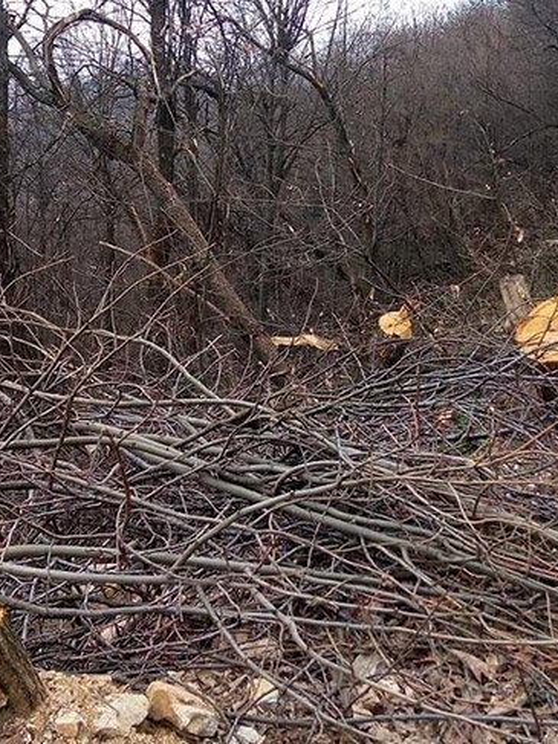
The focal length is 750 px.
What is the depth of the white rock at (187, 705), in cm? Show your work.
Edge pixels: (144, 692), (219, 729)
Actual size ≈ 21.7 cm
Size in pixels = √((219 - 144)² + (729 - 692)²) = 84 px
Distance from the camera = focal length · actual size / size in pixels = 750 · 21.7 / 84 = 193.8 cm
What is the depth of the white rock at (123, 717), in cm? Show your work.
Edge pixels: (93, 715), (148, 714)
Actual size ≈ 14.0 cm
Size in pixels = √((148 - 93)² + (715 - 714)²) = 55 px
Distance from the camera = focal length · actual size / size in pixels = 750 · 14.0 / 55 = 190.9 cm
